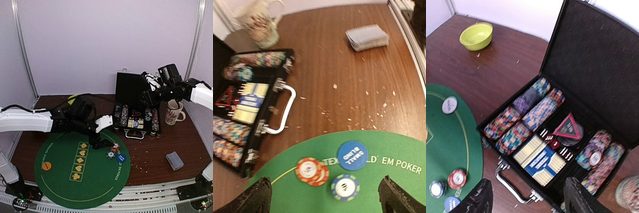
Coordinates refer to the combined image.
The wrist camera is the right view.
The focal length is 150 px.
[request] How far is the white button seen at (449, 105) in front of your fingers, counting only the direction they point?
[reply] 0.287 m.
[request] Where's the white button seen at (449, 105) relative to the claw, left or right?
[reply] Left.
